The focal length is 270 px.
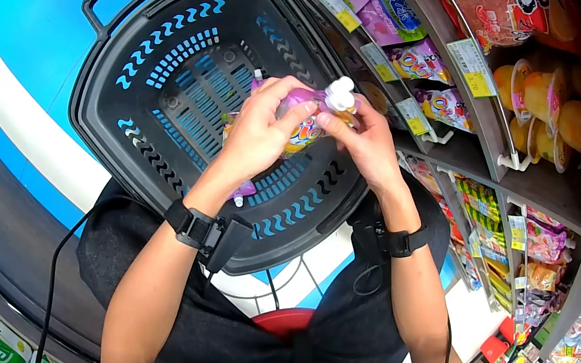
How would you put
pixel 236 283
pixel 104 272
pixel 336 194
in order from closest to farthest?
pixel 104 272 < pixel 336 194 < pixel 236 283

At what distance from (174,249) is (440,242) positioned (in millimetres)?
367

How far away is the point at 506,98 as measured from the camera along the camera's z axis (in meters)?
0.26

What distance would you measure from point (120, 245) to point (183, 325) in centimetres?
12.6

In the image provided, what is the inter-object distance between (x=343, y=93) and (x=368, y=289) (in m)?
0.31

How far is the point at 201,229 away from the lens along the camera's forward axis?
0.25 metres

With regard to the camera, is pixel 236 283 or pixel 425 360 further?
pixel 236 283

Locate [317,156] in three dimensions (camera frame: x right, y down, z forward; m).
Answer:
(0.062, -0.058, 0.618)

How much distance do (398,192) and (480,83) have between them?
0.18m

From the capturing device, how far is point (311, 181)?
58.1 centimetres

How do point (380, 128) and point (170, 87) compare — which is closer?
point (380, 128)

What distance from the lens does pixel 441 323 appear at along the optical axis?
287 millimetres

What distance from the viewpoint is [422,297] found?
29.4 cm

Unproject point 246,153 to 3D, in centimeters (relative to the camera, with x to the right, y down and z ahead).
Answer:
(-4.3, -2.8, 25.9)

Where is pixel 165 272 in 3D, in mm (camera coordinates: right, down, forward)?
(-125, 85, 231)

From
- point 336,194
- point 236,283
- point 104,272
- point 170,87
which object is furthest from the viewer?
point 236,283

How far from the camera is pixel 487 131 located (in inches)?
12.12

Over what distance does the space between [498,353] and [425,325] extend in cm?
333.1

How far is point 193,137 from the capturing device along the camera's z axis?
0.67 metres

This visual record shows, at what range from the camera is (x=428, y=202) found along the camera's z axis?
1.255 ft

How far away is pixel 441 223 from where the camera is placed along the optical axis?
14.46 inches

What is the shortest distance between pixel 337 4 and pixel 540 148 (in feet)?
1.26

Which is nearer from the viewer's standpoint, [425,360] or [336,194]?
[425,360]
